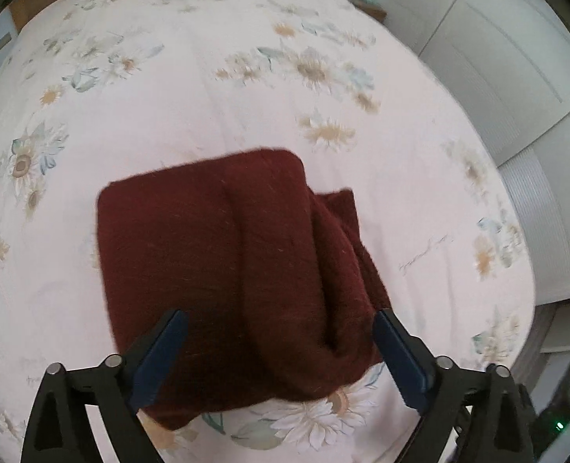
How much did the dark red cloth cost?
The photo can't tell.
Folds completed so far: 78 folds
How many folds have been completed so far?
So far, 78 folds have been completed.
Determine the distance from the point at (182, 107) to the surface at (192, 421). Give it in meters. Reply in plain English.
Straight-line distance, the point at (182, 107) to the surface at (192, 421): 0.393 meters.
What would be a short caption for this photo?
Dark red cloth on floral fabric
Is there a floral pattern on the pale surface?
Yes, the pale surface is printed with flowers.
